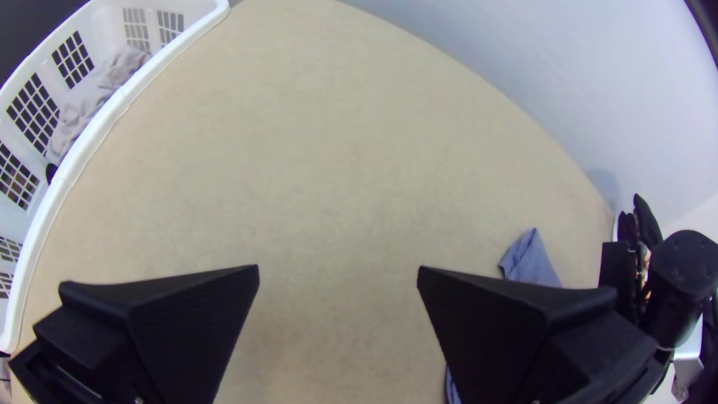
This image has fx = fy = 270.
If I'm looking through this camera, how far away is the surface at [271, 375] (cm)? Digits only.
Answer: 15.6
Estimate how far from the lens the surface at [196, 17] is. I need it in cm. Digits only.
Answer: 28.7
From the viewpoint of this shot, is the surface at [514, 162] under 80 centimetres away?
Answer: Yes.
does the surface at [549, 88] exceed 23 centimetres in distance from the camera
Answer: Yes.
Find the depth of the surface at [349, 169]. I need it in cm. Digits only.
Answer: 24.2
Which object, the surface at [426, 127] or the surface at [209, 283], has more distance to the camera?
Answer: surface at [426, 127]
